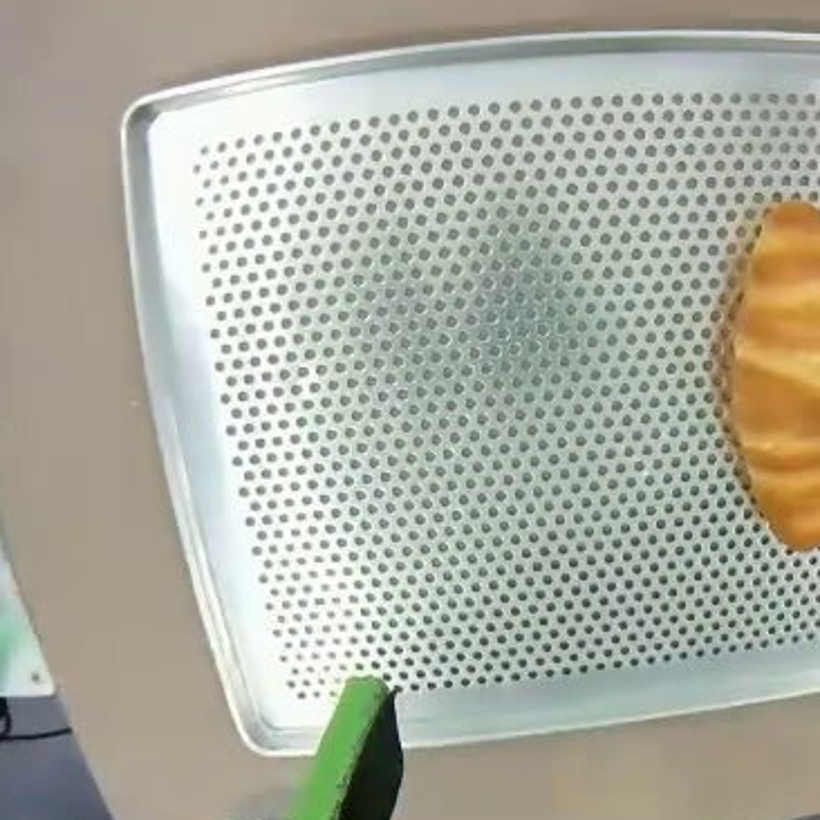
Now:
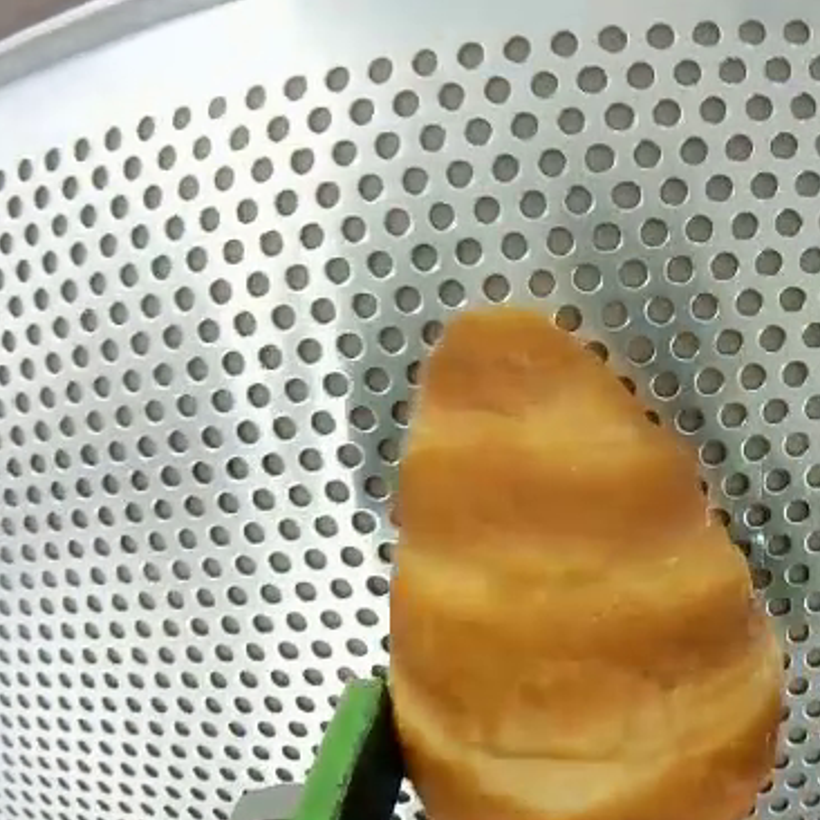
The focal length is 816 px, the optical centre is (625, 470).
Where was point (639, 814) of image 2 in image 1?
out of view
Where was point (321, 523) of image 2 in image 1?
[682, 298]
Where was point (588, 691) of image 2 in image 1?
out of view
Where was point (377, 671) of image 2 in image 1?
[694, 380]
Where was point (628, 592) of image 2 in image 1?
out of view
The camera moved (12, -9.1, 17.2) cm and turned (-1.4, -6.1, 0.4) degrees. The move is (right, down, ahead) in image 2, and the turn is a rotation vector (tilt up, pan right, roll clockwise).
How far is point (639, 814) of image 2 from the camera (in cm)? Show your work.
Same point in image 1: out of view, so can't triangulate
Depth by eye ≈ 12.1 cm
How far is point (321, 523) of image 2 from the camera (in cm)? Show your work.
Same point in image 1: (682, 298)
Lens distortion: too large to triangulate
Depth by eye ≈ 15.7 cm
